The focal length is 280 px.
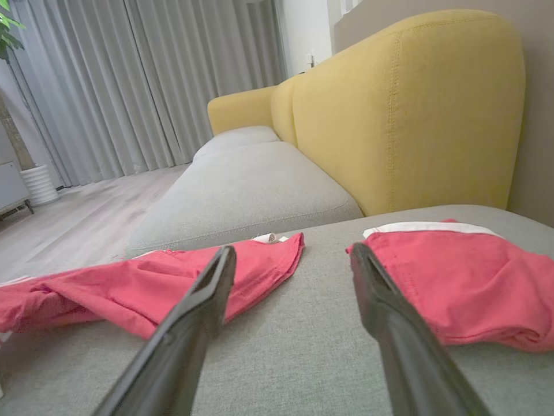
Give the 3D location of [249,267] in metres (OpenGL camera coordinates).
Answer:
(-0.029, -0.064, -0.303)

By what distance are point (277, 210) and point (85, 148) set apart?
3.781 metres

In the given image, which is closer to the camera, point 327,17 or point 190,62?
point 327,17

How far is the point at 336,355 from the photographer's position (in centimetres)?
21.3

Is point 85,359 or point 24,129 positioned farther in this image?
point 24,129

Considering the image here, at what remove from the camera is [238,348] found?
23.6 centimetres

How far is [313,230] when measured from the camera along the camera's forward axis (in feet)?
1.445

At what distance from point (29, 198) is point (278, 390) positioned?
3500 millimetres

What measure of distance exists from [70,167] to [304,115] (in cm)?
353.3

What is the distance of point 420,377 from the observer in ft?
0.191

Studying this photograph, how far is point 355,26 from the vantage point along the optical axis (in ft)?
4.524

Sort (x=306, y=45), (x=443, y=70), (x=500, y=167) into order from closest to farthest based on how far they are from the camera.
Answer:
1. (x=443, y=70)
2. (x=500, y=167)
3. (x=306, y=45)

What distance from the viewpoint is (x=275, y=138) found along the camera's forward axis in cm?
191.1

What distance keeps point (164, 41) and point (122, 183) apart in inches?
64.26

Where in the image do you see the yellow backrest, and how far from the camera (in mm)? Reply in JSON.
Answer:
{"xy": [404, 109], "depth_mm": 527}

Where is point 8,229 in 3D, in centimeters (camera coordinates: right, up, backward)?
(-214.4, -17.3, -229.7)

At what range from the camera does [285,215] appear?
0.633 meters

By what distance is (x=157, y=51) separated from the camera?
333.3 cm
